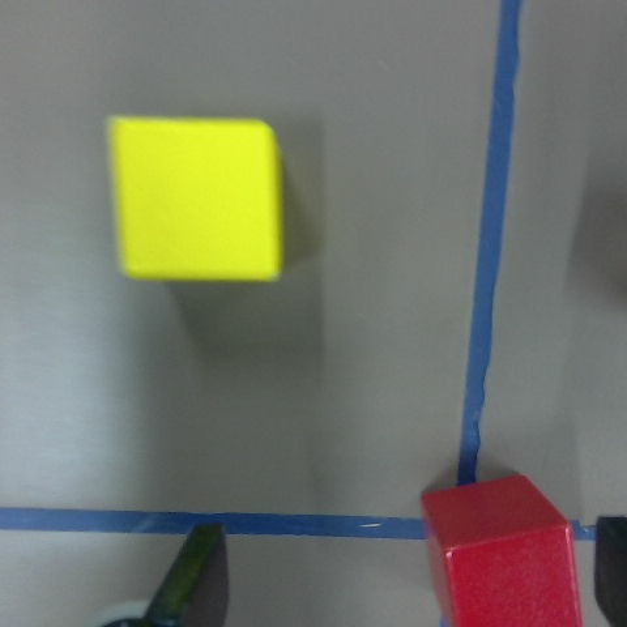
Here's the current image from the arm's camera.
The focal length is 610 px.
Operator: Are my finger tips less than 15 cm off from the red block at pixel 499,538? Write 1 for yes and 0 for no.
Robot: 1
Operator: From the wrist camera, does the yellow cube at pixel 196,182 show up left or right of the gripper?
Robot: left
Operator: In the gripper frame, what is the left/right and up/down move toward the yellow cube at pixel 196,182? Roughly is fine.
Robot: left by 6 cm / up by 10 cm
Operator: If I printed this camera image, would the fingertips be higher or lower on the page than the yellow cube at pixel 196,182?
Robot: lower
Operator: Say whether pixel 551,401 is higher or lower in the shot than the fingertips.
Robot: higher
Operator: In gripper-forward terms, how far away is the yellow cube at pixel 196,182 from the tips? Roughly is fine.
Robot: 4 cm
